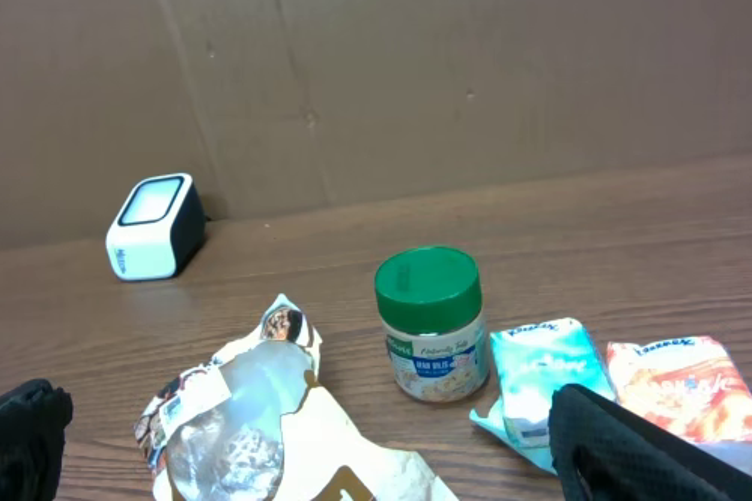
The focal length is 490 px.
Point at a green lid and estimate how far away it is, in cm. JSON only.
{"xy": [427, 280], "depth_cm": 30.0}
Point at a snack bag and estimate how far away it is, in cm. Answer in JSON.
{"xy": [677, 381], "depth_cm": 23.2}
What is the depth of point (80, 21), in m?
0.62
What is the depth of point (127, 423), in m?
0.37
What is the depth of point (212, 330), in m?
0.46
